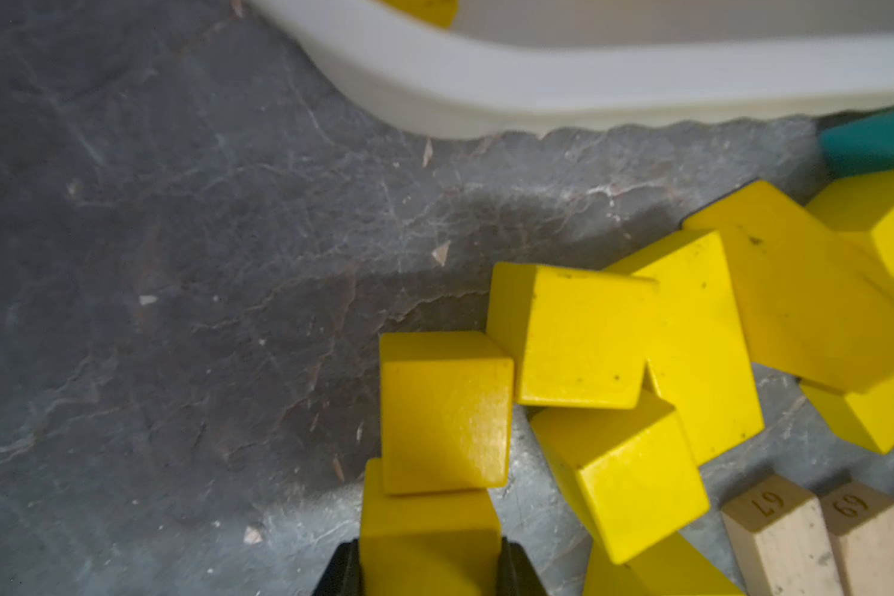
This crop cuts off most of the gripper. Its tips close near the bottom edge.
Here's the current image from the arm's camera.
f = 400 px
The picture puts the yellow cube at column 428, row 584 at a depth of 8 cm.
